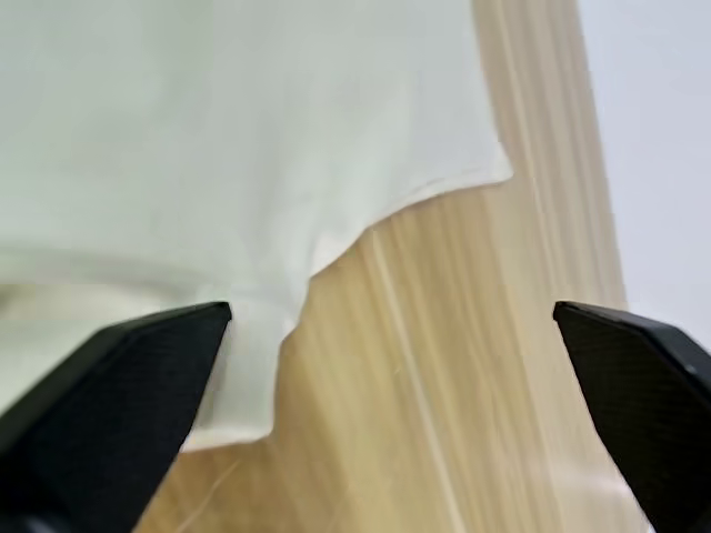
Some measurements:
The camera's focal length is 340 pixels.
### What distance separates point column 179, row 398 from the camera?
Options: 164 mm | 113 mm | 78 mm
78 mm

### Compute the depth of point column 248, row 283 in camera coordinates.
Options: 123 mm | 74 mm | 26 mm | 44 mm
123 mm

### Which is closer: point column 373, row 454, point column 22, row 302?
Options: point column 22, row 302 | point column 373, row 454
point column 22, row 302

